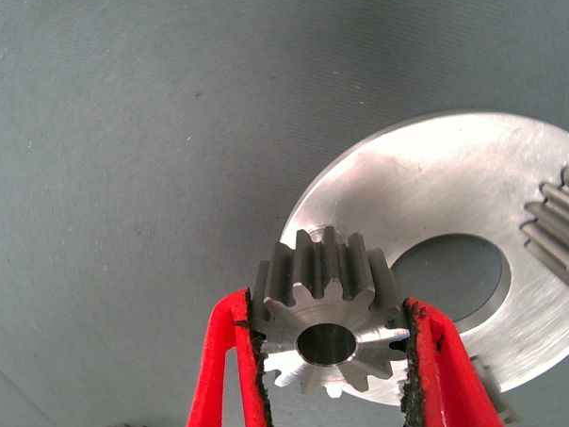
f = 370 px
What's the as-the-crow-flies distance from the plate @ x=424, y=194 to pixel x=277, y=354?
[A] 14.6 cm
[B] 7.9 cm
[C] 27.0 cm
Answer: [B]
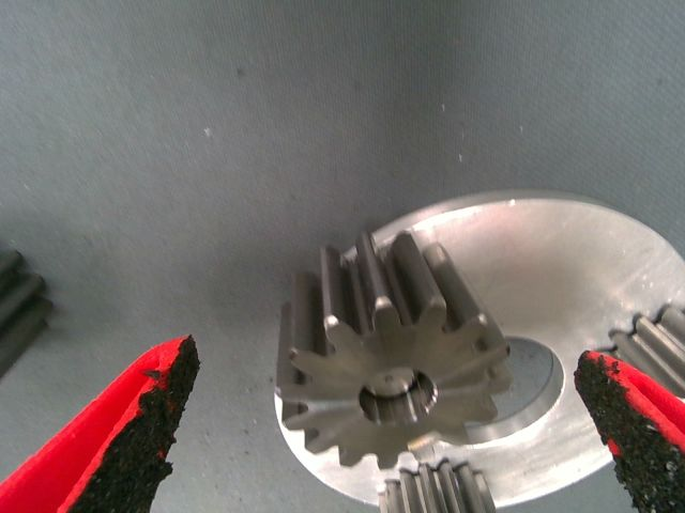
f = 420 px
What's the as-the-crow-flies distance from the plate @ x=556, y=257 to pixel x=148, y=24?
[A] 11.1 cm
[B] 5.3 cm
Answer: [A]
